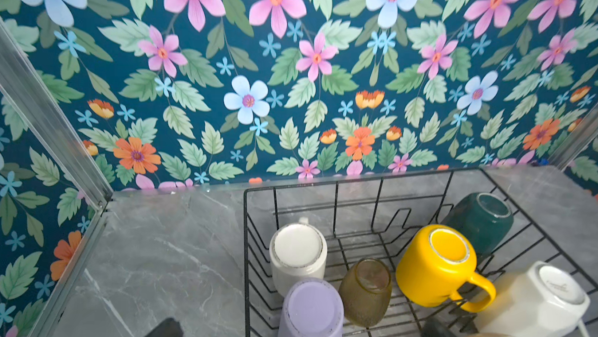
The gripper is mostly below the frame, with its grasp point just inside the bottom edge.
In gripper coordinates, the offset from the fingertips to the lilac tumbler at (308, 334) is 4 mm right, 124 mm down and 83 mm forward.
In this image, the white mug at (526, 312) sits on the gripper's right.
For the fingertips to be even with the white mug at (526, 312), the arm must advance 135 mm.
